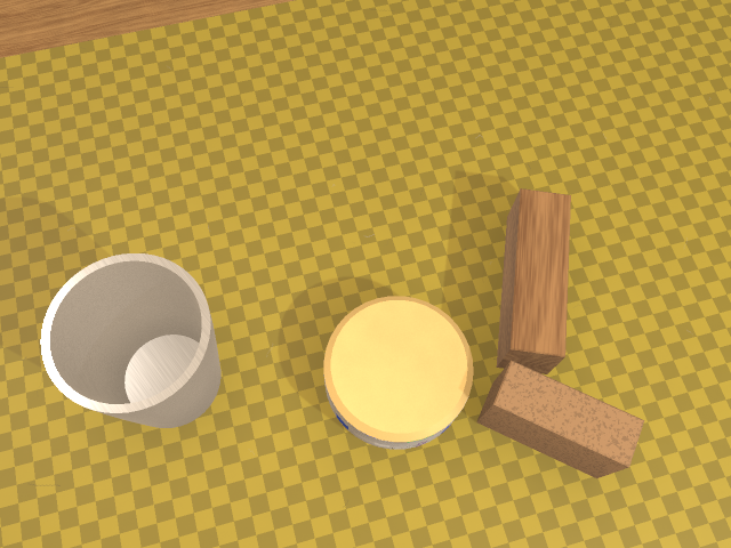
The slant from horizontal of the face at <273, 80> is 0°.
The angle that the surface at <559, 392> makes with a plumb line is 90°.
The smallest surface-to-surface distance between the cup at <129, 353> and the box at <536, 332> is 16.2 cm.
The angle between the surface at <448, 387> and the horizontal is 0°.
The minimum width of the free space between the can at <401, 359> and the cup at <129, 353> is 5.9 cm.
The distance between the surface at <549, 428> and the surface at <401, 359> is 8.8 cm.
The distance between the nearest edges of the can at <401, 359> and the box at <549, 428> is 1.2 cm.
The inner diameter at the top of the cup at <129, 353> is 7.2 cm.
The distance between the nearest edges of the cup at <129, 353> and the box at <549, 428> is 14.8 cm.
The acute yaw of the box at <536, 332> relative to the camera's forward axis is 4°.
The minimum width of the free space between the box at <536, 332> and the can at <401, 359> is 2.0 cm.
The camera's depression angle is 68°.
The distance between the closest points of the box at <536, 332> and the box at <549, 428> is 1.0 cm.
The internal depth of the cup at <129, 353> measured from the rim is 9.3 cm.
